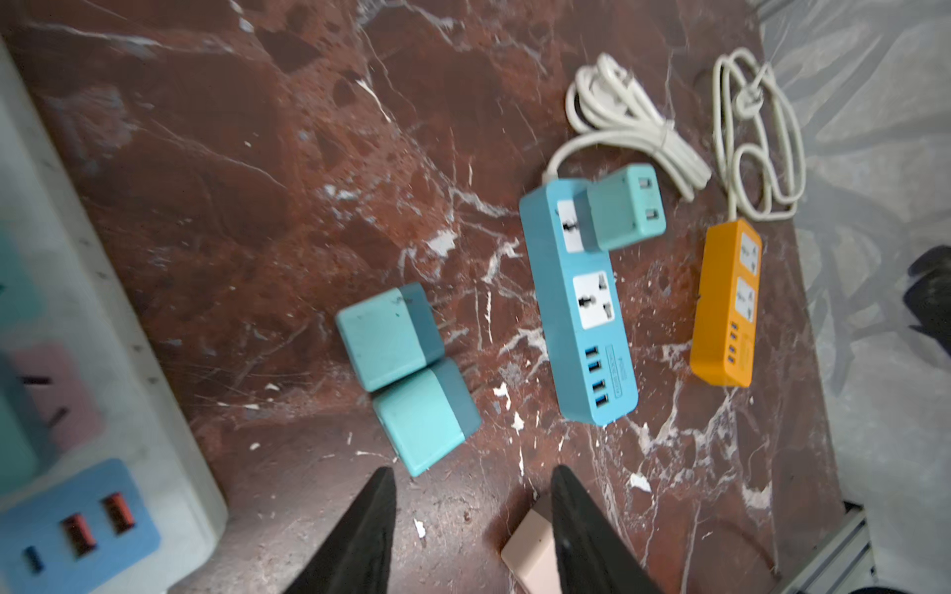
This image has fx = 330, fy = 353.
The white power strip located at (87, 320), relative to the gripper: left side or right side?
left
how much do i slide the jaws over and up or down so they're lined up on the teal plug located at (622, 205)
3.5 in to the right; 1.7 in up
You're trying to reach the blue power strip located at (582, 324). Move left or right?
right
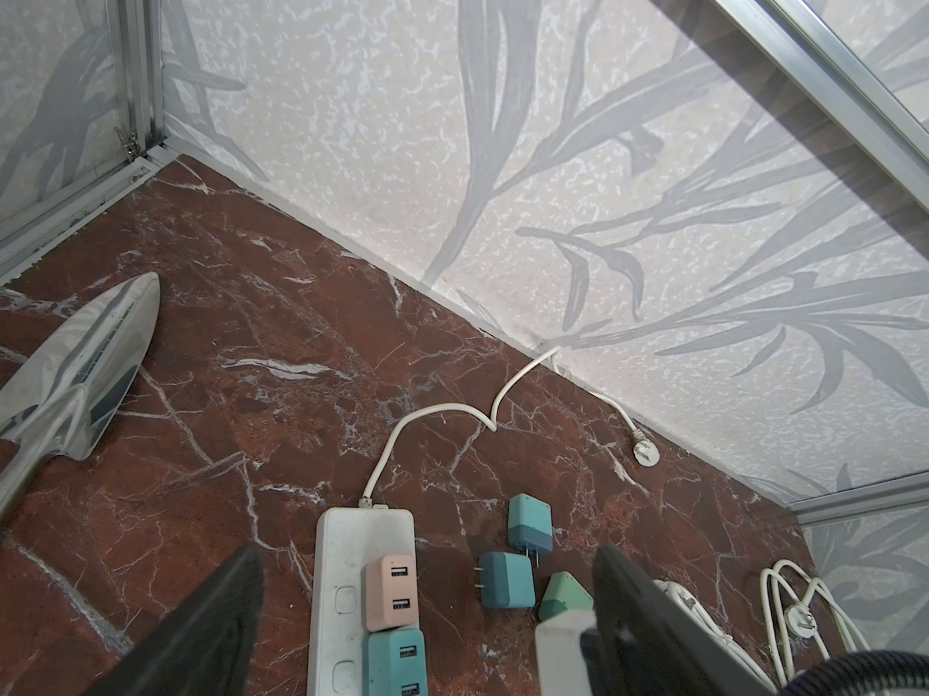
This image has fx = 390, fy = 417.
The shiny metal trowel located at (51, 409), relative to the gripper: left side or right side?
left
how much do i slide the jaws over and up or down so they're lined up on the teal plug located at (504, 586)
2.8 in to the right; 10.1 in down
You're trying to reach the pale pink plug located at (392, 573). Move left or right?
left
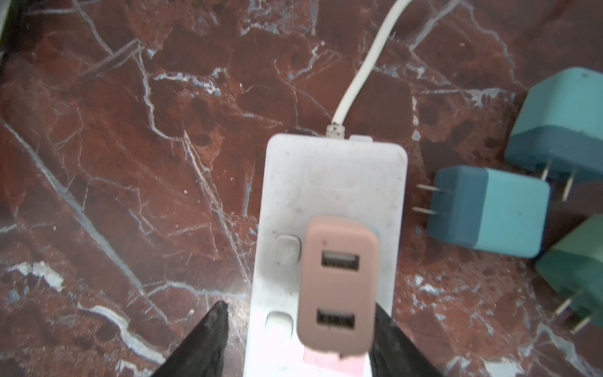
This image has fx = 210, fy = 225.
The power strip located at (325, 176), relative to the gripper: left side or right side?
right
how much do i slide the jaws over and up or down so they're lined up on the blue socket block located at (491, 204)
4.1 in to the right; 1.2 in up
